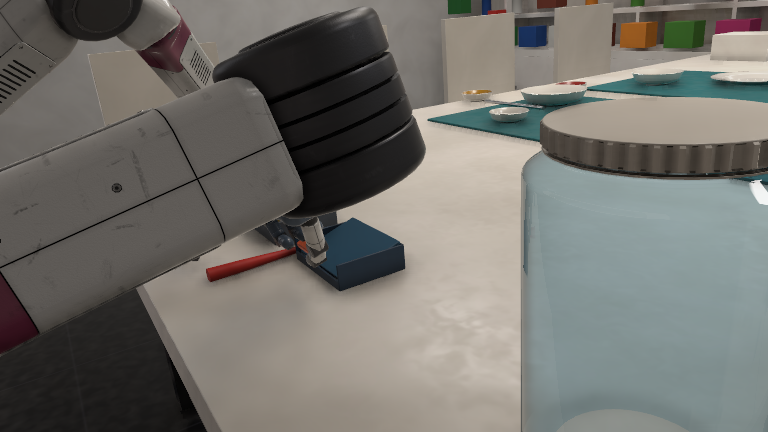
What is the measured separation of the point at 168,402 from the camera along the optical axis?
1823 mm

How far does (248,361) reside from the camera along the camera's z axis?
2.105 ft

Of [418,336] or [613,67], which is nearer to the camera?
[418,336]

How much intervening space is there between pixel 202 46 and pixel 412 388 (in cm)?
230.0

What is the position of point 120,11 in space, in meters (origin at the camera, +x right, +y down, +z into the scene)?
(-0.288, -0.224, 0.624)

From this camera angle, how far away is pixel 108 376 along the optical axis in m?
1.989

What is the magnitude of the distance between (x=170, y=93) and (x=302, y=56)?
2.436 metres

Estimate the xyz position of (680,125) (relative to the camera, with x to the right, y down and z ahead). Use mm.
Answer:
(175, -53, 337)

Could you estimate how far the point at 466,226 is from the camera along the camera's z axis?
0.978 meters

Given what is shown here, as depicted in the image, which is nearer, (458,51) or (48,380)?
(48,380)

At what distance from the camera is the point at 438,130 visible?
5.764 ft

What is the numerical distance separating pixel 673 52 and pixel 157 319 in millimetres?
4301

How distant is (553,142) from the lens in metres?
0.358

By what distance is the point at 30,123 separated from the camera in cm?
469.4

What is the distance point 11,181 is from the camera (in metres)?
0.243

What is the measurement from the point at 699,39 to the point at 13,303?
15.315ft

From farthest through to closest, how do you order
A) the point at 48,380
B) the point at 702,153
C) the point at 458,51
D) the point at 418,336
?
the point at 458,51
the point at 48,380
the point at 418,336
the point at 702,153

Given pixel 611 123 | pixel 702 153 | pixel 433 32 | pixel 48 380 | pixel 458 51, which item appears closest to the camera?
pixel 702 153

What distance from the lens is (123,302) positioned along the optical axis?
99.49 inches

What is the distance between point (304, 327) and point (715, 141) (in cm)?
51.8

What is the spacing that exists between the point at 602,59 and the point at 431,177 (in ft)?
10.249

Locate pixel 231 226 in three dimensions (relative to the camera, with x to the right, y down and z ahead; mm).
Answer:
(-75, 5, 281)

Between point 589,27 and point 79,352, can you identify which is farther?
point 589,27
